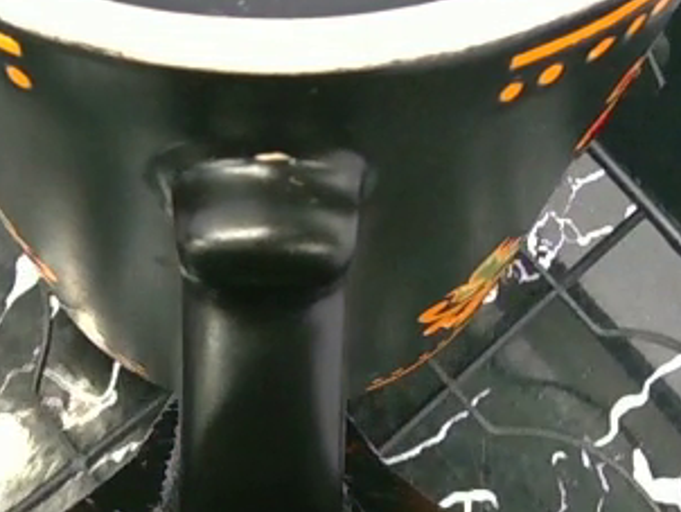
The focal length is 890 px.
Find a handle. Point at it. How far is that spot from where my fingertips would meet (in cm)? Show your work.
Where the fingertips would meet: at (255, 416), depth ≈ 14.9 cm
Handle: at (269, 222), depth ≈ 8.0 cm
Forward = object depth − fingertip depth = 8.0 − 14.9 = -6.9 cm
Right of the fingertips ≈ 0.2 cm
Down from the fingertips ≈ -2.6 cm
Distance = √(forward² + right² + down²) = √((-6.9)² + 0.2² + (-2.6)²) = 7.4 cm
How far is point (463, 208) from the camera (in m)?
0.10
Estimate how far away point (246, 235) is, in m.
0.08
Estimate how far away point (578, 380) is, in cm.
21.9
